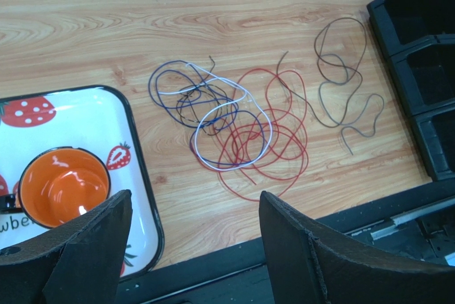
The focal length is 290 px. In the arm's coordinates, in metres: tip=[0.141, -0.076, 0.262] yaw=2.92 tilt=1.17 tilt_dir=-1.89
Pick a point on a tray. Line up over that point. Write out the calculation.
Tray: pixel (139, 174)
Where the gripper would land: (155, 228)
Gap right in the picture ≈ -0.025 m
Gap up in the picture ≈ 0.072 m
Picture right, in the arm's axes = (cos(yaw), sin(yaw)) = (cos(2.92), sin(2.92)) = (-0.976, 0.220)
Picture up, in the arm's axes = (-sin(yaw), cos(yaw)) = (-0.220, -0.976)
Move = gap right × picture right + gap up × picture up = -0.025 × (-0.976, 0.220) + 0.072 × (-0.220, -0.976) = (0.009, -0.076) m
Target = tip + move = (0.141, -0.076) + (0.009, -0.076) = (0.150, -0.152) m
Length of the move = √(0.009² + (-0.076)²) = 0.077 m
Lined up before moving (within 0.02 m)? 0.077 ≥ 0.02, so no
